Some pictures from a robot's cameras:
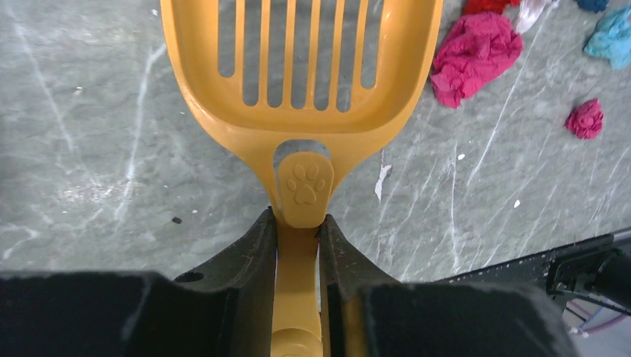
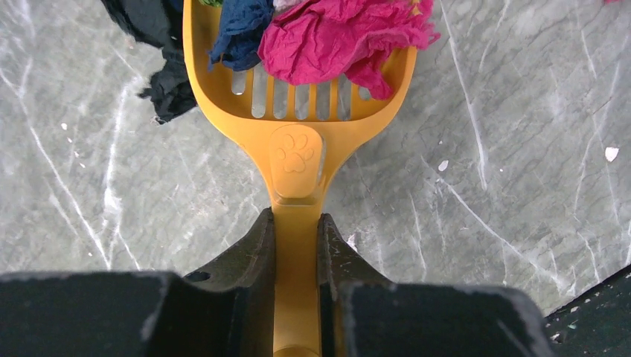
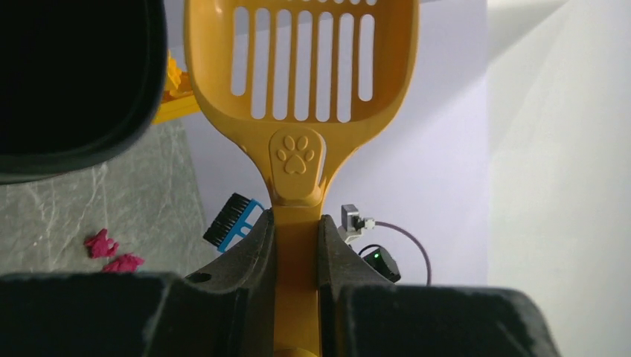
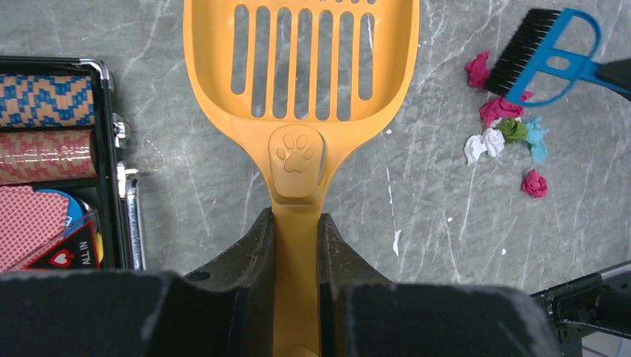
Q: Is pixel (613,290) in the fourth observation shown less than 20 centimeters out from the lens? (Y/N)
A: N
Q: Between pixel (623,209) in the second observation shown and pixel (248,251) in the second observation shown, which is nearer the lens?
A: pixel (248,251) in the second observation shown
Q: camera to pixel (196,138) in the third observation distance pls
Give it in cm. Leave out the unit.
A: 91.5
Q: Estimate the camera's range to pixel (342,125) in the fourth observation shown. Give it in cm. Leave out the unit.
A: 13.4
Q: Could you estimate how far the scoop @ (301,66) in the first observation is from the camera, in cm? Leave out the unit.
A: 18.1
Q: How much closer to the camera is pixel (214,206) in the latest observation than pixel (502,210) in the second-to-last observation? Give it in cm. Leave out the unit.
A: 71.5
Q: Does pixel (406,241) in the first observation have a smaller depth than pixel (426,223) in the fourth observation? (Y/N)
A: Y
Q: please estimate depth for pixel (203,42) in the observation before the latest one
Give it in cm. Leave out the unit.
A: 14.3
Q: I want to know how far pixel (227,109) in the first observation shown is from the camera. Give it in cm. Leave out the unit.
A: 14.4
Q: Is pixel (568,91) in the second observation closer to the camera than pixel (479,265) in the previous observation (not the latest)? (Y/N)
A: Y
